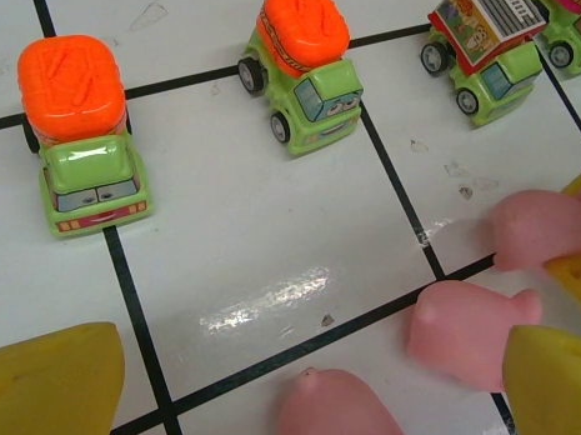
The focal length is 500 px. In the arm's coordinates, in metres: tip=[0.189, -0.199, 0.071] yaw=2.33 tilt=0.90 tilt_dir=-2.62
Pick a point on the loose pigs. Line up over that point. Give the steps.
Loose pigs: at (465, 328)
Where the gripper would land: (251, 358)
Error right in the picture ≈ 0.059 m
Error up in the picture ≈ 0.008 m
Picture right, in the arm's axes = (cos(yaw), sin(yaw)) = (cos(2.33), sin(2.33)) = (-0.688, 0.725)
Picture up, in the arm's axes = (-sin(yaw), cos(yaw)) = (-0.725, -0.688)
Move = error right × picture right + error up × picture up = 0.059 × (-0.688, 0.725) + 0.008 × (-0.725, -0.688) = (-0.046, 0.037) m
Target = tip + move = (0.189, -0.199) + (-0.046, 0.037) = (0.143, -0.162) m
Length of the move = √((-0.046)² + 0.037²) = 0.059 m
Lined up before the move (within 0.02 m)? 0.059 ≥ 0.02, so no
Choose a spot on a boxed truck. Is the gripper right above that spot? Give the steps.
Boxed truck: at (486, 5)
Where the gripper would land: (251, 358)
Error right in the picture ≈ 0.073 m
Error up in the picture ≈ 0.119 m
Picture right, in the arm's axes = (cos(yaw), sin(yaw)) = (cos(2.33), sin(2.33)) = (-0.688, 0.725)
Picture up, in the arm's axes = (-sin(yaw), cos(yaw)) = (-0.725, -0.688)
Move = error right × picture right + error up × picture up = 0.073 × (-0.688, 0.725) + 0.119 × (-0.725, -0.688) = (-0.136, -0.029) m
Target = tip + move = (0.189, -0.199) + (-0.136, -0.029) = (0.053, -0.228) m
Length of the move = √((-0.136)² + (-0.029)²) = 0.139 m
Lined up (within 0.02 m)? 0.139 ≥ 0.02, so no
